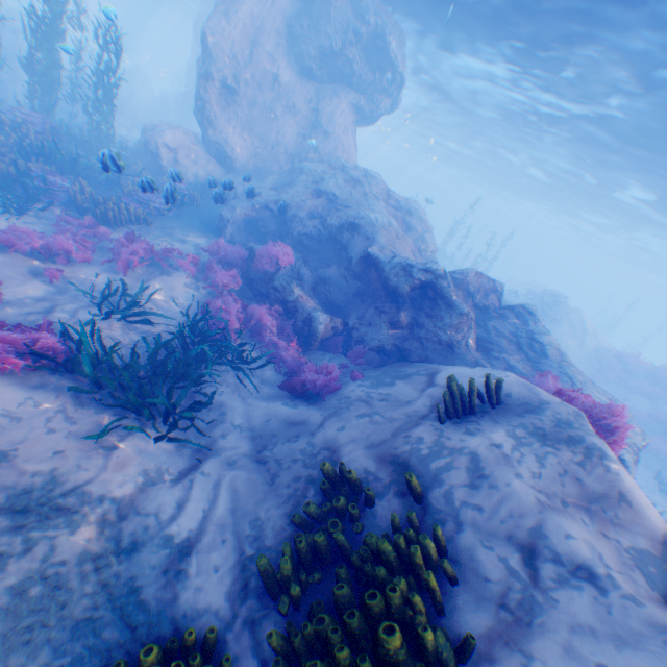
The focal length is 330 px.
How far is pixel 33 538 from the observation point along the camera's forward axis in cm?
356

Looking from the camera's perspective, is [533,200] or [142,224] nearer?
[142,224]

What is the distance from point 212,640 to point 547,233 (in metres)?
76.6

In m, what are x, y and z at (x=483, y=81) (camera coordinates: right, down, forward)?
(8.64, -14.54, 19.27)

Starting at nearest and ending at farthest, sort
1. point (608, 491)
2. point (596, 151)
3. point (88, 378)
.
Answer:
1. point (608, 491)
2. point (88, 378)
3. point (596, 151)

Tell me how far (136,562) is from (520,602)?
4151mm

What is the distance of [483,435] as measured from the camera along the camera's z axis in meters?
4.91

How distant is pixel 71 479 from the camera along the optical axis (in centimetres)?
427

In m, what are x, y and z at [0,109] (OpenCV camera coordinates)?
(-15.15, -10.17, 15.17)

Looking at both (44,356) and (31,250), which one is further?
(31,250)

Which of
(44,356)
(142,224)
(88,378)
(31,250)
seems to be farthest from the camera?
(142,224)

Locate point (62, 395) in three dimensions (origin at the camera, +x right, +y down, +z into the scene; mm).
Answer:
(-4344, 992, 5336)

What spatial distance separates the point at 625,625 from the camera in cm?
300

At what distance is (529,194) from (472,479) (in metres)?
45.6

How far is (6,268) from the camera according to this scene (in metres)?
7.38

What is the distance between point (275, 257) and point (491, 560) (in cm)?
883

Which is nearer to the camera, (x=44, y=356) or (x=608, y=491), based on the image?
(x=608, y=491)

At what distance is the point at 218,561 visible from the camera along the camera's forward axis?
4.21 metres

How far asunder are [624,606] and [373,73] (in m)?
22.3

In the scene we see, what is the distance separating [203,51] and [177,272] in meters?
12.1

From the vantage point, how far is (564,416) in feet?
16.6

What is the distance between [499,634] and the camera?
3111 mm

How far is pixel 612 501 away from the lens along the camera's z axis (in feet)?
13.6
